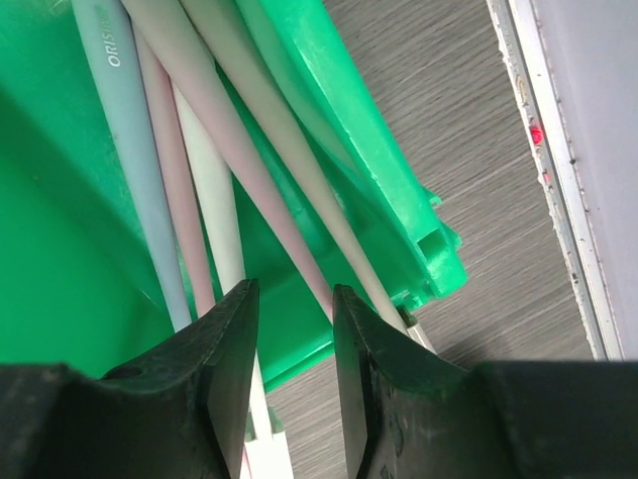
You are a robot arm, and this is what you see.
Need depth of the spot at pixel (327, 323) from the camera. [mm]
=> Looks like 166 millimeters.
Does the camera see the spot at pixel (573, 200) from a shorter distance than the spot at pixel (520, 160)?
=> nope
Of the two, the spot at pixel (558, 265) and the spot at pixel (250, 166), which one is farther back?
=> The spot at pixel (558, 265).
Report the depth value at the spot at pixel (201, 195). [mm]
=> 145 millimeters, roughly.
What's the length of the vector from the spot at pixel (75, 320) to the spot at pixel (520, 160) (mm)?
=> About 190 millimeters.
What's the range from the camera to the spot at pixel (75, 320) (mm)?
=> Estimated at 139 millimeters.
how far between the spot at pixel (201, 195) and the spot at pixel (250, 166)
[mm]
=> Just about 20 millimeters.
